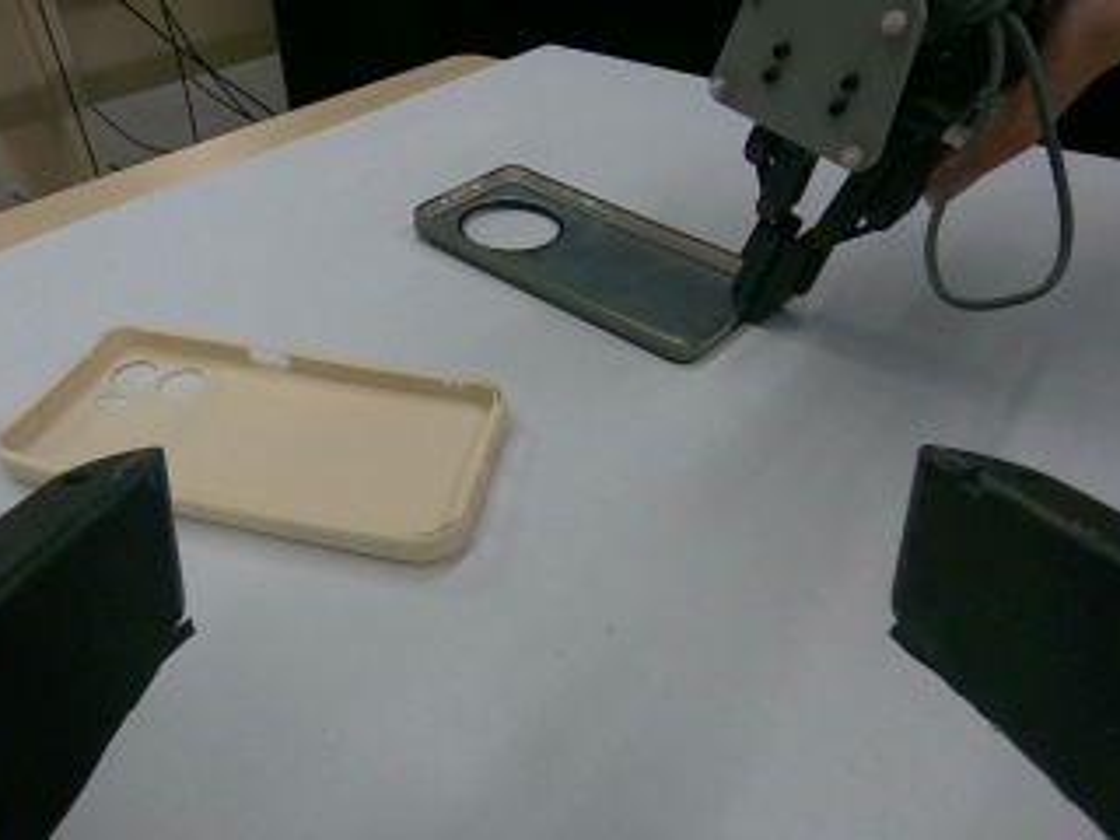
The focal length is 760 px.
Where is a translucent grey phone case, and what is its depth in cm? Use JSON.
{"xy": [593, 260], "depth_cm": 36.4}
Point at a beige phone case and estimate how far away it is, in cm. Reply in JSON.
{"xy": [274, 435], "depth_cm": 27.6}
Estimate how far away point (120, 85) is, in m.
1.586
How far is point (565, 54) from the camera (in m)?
0.623
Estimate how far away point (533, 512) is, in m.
0.250
